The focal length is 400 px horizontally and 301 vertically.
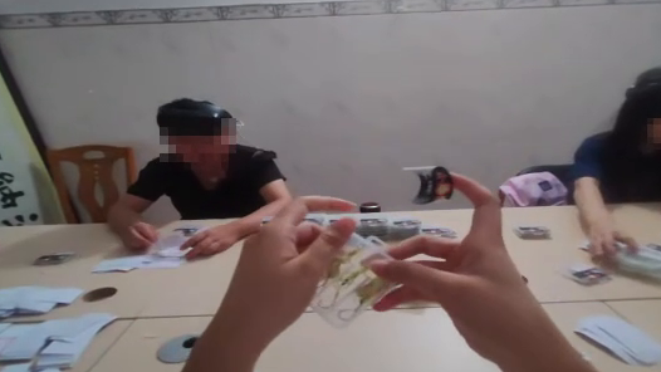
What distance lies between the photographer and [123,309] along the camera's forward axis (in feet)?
2.15

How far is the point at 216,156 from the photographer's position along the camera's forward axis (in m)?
1.12

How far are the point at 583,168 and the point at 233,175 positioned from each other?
1043 millimetres

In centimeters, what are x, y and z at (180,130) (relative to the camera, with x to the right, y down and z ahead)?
(-38.5, -18.9, 105.8)

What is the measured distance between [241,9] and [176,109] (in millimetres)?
1199

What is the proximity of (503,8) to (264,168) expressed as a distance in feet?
5.13

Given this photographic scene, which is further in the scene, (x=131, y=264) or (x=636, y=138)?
(x=636, y=138)

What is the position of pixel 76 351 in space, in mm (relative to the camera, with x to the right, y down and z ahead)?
(-345, 301, 545)

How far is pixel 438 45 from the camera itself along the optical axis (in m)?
1.98

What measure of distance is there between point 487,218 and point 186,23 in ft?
6.96

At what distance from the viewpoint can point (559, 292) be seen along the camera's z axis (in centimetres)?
60.9

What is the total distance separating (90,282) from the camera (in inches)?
30.30

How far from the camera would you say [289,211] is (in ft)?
0.89

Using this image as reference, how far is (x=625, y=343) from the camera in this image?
48.2cm

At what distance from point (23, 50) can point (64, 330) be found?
2195mm

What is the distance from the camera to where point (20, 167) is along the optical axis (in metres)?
2.25

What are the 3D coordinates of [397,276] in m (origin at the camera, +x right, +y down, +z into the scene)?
(0.041, 0.073, 0.236)

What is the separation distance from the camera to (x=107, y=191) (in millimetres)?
2217

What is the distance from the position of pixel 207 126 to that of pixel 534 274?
88.3cm
